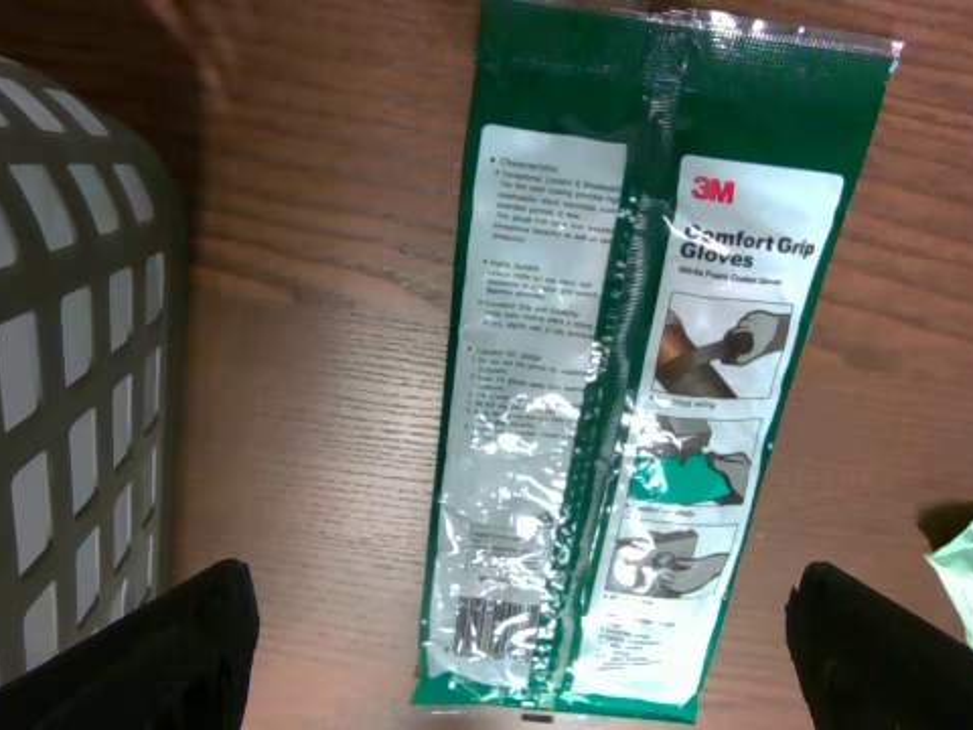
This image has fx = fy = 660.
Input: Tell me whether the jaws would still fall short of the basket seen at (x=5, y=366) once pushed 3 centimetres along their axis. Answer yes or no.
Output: Yes.
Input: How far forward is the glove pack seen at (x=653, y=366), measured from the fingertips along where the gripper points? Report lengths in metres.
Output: 0.152 metres.
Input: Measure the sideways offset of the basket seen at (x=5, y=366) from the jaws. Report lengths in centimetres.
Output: 10.0 centimetres to the left.
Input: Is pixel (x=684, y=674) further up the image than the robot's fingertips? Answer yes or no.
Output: No.
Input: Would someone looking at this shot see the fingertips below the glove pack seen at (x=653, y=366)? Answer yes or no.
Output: Yes.
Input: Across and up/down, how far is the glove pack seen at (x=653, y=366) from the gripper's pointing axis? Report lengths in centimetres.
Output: 5.3 centimetres to the right; 3.7 centimetres down.
